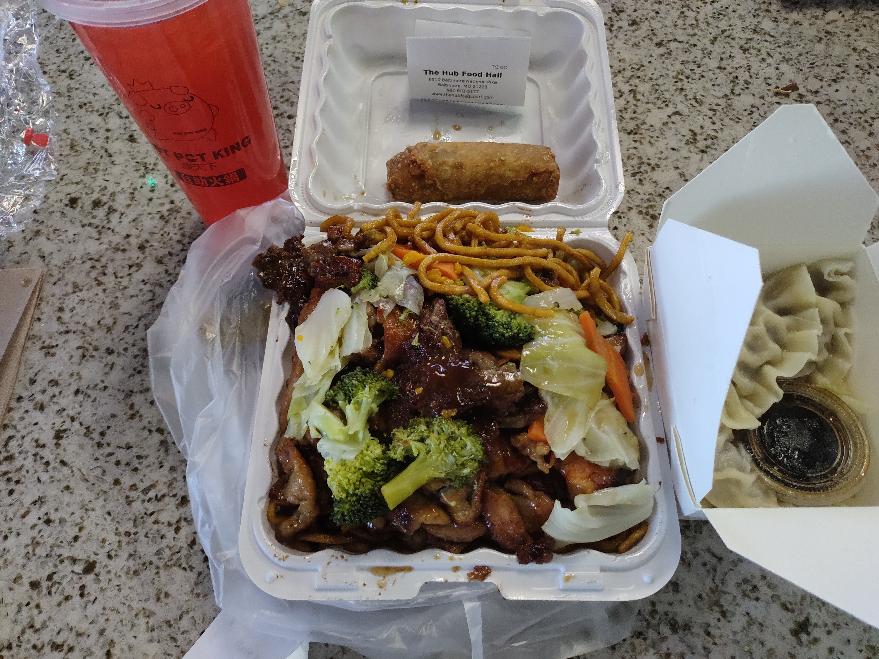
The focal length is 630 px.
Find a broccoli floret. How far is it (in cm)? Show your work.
Location: (433, 455)
Edges: (382, 488), (476, 434)
Apparent span = √((476 − 382)² + (488 − 434)²) = 108 px
True span ≈ 5.6 cm
Distance = focal length × true span / apparent span = 630 × 5.6 / 108 = 32.7 cm
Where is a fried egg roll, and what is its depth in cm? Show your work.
Location: (472, 173)
Edges: (388, 173), (558, 171)
Apparent span = √((558 − 388)² + (173 − 171)²) = 170 px
True span ≈ 12.0 cm
Distance = focal length × true span / apparent span = 630 × 12.0 / 170 = 44.5 cm
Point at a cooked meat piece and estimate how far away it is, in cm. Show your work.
Location: (296, 489)
Edges: (291, 440), (301, 530)
Apparent span = √((301 − 291)² + (530 − 440)²) = 91 px
True span ≈ 4.8 cm
Distance = focal length × true span / apparent span = 630 × 4.8 / 91 = 33.2 cm
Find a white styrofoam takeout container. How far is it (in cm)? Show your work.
Location: (435, 562)
Edges: (242, 526), (671, 488)
Apparent span = √((671 − 242)² + (526 − 488)²) = 431 px
True span ≈ 22.0 cm
Distance = focal length × true span / apparent span = 630 × 22.0 / 431 = 32.2 cm
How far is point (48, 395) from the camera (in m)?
0.408
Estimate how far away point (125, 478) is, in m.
0.383
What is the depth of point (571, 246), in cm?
41.7
